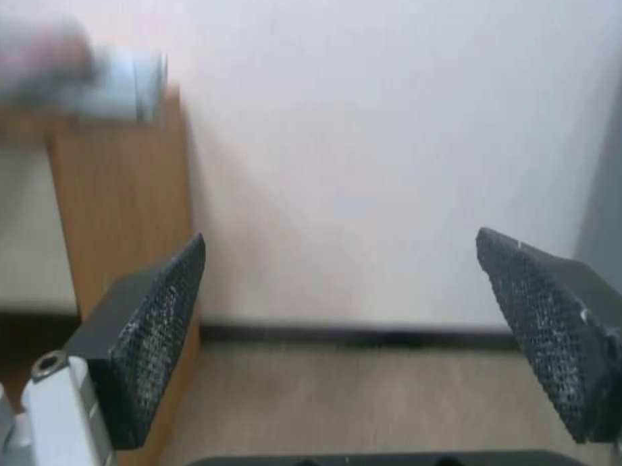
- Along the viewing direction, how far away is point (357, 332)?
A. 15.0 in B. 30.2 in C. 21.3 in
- B
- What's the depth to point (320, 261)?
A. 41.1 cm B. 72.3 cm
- B
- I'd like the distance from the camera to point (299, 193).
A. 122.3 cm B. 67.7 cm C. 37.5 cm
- B
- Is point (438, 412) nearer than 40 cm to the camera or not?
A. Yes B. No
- B
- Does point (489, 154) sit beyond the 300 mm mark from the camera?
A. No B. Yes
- B
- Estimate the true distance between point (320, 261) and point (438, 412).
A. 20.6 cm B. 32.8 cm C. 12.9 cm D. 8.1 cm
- B
